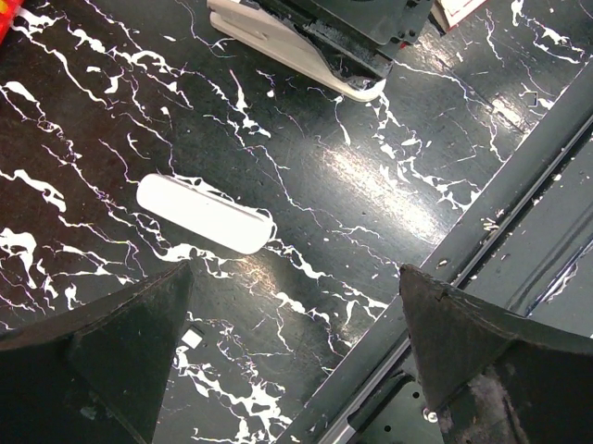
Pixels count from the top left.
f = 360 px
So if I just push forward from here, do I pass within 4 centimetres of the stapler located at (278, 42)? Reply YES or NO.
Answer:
YES
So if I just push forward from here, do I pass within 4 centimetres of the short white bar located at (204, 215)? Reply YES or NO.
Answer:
NO
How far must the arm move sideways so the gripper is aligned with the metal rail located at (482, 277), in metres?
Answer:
Looks like 0.167 metres to the right.
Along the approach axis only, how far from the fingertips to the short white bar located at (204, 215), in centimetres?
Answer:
9.5 centimetres.
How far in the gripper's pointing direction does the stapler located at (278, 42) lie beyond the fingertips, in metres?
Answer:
0.196 metres more.
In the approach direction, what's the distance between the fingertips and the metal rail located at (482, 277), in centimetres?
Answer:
The metal rail located at (482, 277) is 9.2 centimetres ahead.
